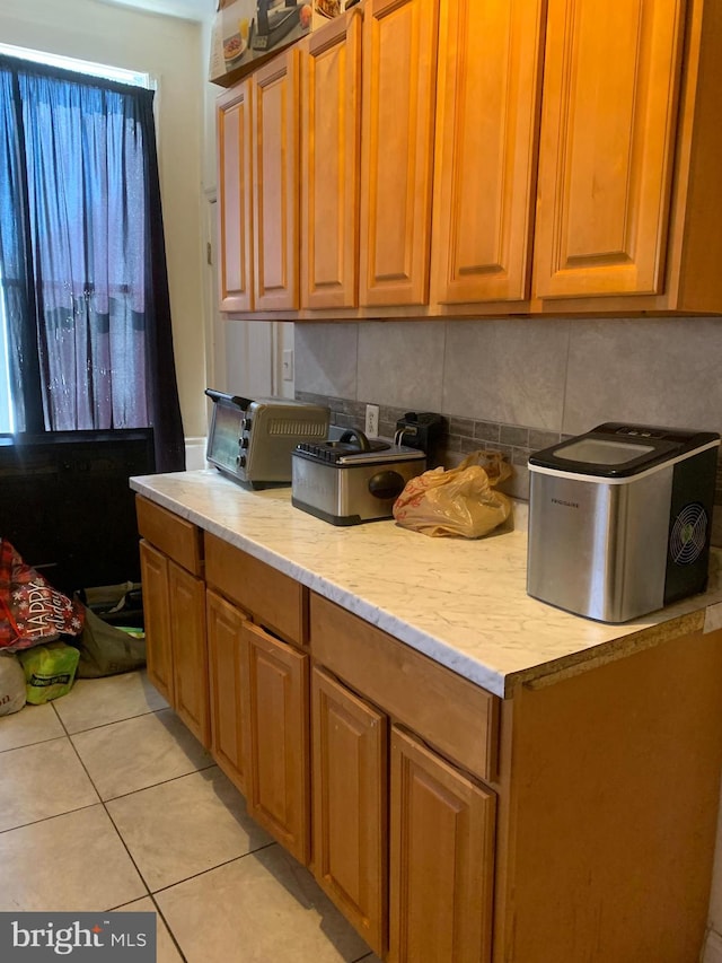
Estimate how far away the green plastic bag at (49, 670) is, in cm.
262.3
